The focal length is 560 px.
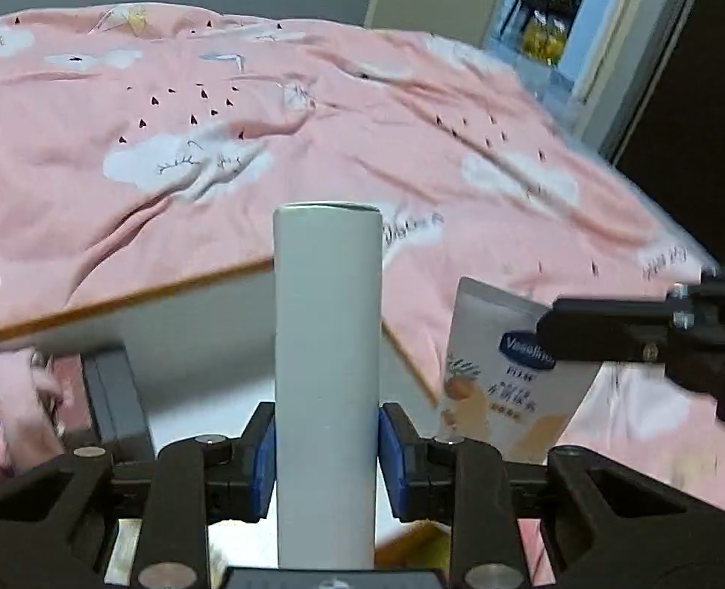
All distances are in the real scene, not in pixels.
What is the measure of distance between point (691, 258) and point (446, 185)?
15.74 inches

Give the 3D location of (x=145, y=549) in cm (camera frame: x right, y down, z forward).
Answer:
(-3.0, 3.6, 6.7)

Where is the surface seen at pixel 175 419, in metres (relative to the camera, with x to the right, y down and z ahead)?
(-0.147, 0.100, 0.418)

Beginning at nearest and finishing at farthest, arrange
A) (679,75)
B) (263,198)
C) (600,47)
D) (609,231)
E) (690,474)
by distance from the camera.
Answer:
(690,474)
(263,198)
(609,231)
(679,75)
(600,47)

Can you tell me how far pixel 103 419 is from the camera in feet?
1.082

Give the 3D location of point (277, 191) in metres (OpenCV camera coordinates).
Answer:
(-0.105, -0.128, 0.678)

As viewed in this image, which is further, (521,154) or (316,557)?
(521,154)

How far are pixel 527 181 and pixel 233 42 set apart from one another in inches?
23.99

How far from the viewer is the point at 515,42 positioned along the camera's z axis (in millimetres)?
3953

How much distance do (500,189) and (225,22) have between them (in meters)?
0.719

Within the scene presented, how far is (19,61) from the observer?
0.733 m

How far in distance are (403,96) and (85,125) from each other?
0.579 meters

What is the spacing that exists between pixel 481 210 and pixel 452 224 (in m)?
0.066

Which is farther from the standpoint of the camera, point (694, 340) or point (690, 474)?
point (690, 474)

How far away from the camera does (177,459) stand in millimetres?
98

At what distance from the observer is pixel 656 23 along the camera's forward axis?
5.763 feet

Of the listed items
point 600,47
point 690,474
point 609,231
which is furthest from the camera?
point 600,47

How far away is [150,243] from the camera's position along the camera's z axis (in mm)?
542

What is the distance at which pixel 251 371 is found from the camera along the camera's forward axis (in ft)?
1.522

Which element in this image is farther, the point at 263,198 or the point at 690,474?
the point at 263,198

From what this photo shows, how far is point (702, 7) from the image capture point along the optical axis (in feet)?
5.146

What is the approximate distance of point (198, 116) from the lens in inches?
28.07

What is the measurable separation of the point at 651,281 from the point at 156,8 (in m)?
1.071
